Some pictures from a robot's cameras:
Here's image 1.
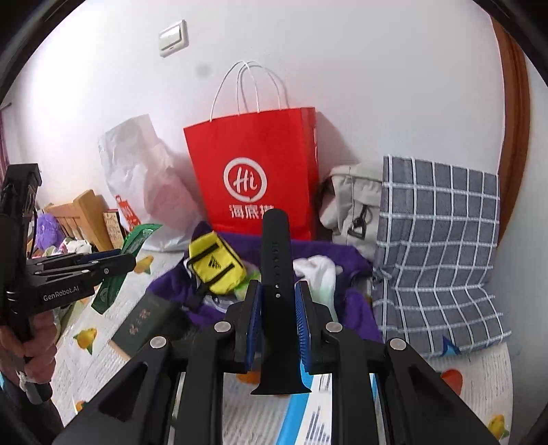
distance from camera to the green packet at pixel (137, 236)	19.5 cm.
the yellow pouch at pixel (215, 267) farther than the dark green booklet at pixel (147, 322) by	10.3 cm.
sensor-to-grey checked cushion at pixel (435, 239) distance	26.4 cm.
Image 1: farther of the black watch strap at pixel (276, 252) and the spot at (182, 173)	The spot at (182, 173).
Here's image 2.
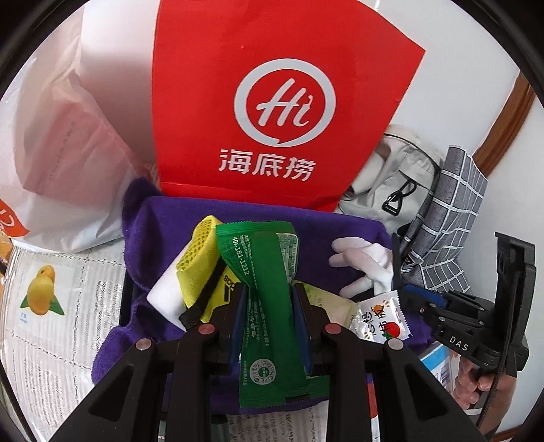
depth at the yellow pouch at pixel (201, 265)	12.9 cm.
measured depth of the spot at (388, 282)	19.0 cm.
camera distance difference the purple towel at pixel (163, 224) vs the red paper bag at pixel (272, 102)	6.7 cm.
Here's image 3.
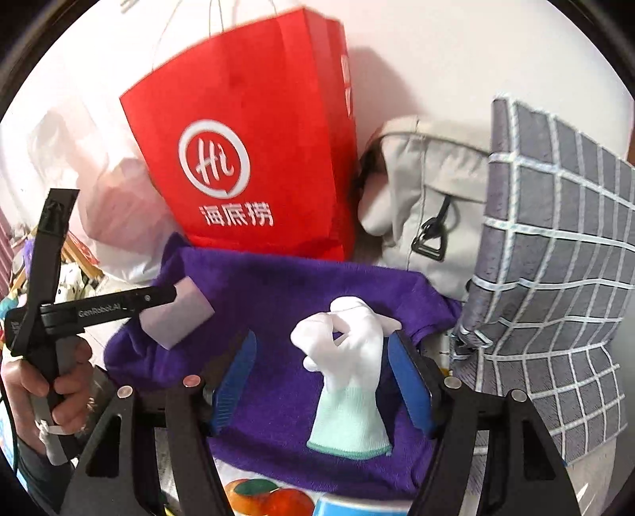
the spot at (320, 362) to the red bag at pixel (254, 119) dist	18.8 cm.
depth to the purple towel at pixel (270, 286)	27.9 cm.
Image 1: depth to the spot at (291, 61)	31.6 cm.
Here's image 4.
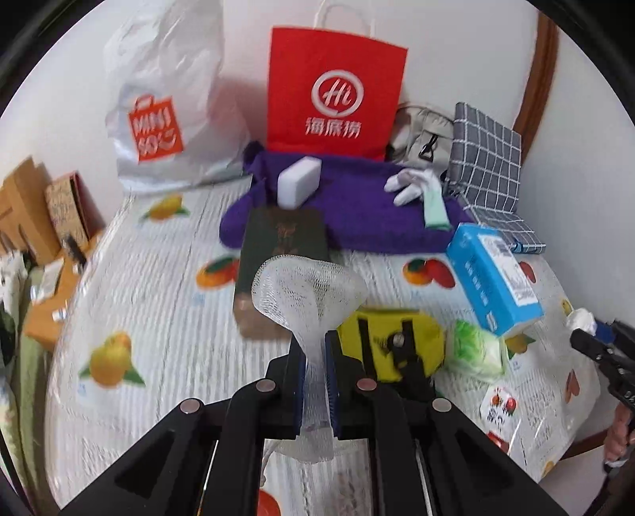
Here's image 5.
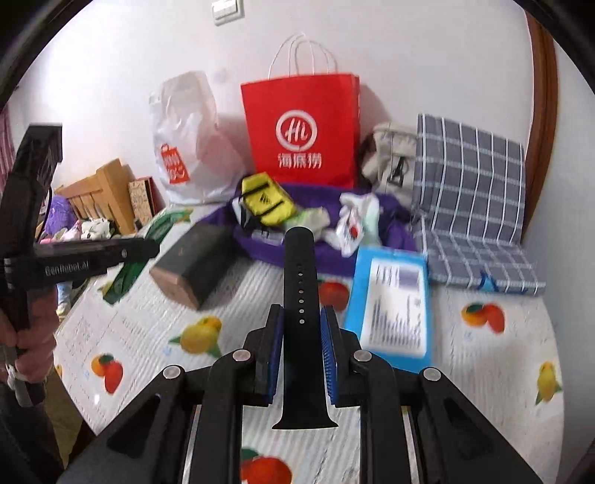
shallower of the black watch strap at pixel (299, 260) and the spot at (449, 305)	The black watch strap at pixel (299, 260).
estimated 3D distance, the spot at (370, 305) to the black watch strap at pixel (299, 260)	11.8 cm.
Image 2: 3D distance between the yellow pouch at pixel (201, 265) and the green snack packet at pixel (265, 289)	4.5 cm.
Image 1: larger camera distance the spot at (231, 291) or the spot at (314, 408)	The spot at (231, 291).
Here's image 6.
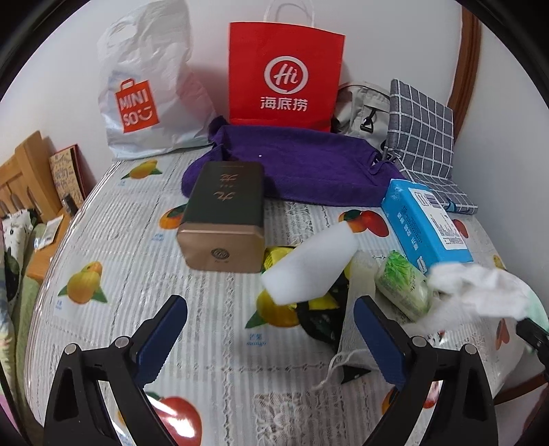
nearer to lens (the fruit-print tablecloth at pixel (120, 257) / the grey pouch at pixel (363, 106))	The fruit-print tablecloth.
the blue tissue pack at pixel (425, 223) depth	21.4 cm.
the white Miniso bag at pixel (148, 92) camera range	24.4 cm.
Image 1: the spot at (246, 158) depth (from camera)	34.1 cm.
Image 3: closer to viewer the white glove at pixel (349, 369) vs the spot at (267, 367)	The white glove at pixel (349, 369).
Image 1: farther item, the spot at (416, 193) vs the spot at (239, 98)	The spot at (239, 98).
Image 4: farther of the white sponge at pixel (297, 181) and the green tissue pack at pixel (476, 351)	The white sponge.
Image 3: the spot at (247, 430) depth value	17.4 cm.
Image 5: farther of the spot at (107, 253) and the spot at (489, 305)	The spot at (489, 305).
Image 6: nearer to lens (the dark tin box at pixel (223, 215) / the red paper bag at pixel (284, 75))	The dark tin box.
